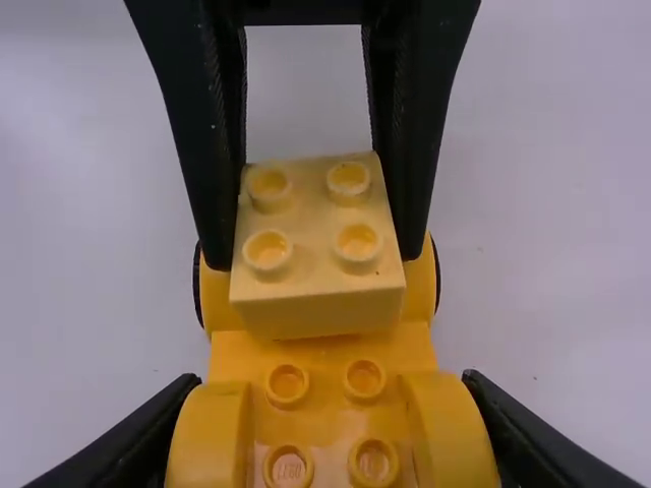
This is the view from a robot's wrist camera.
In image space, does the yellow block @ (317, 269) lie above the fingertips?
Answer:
yes
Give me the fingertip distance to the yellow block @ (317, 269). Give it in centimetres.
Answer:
3.5
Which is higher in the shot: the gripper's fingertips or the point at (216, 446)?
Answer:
the gripper's fingertips
